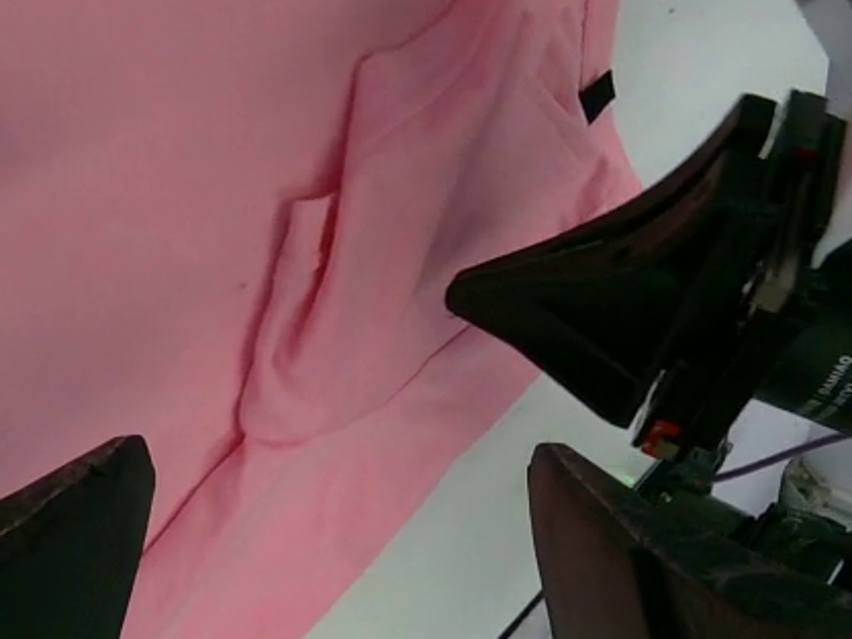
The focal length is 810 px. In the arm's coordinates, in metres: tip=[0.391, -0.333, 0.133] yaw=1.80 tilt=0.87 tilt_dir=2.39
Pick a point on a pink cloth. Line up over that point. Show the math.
Pink cloth: pixel (78, 182)
Spot straight below the gripper: (72, 308)
Offset right in the picture ≈ 0.007 m
Offset up in the picture ≈ 0.034 m
Picture right, in the arm's axes = (cos(yaw), sin(yaw)) = (cos(1.80), sin(1.80)) = (-0.227, 0.974)
Picture up, in the arm's axes = (-sin(yaw), cos(yaw)) = (-0.974, -0.227)
Move = offset right × picture right + offset up × picture up = 0.007 × (-0.227, 0.974) + 0.034 × (-0.974, -0.227) = (-0.035, -0.001) m
New position = tip + move = (0.391, -0.333) + (-0.035, -0.001) = (0.356, -0.334) m
Length of the move = √((-0.035)² + (-0.001)²) = 0.035 m
Already lined up (within 0.02 m)? 0.035 ≥ 0.02, so no
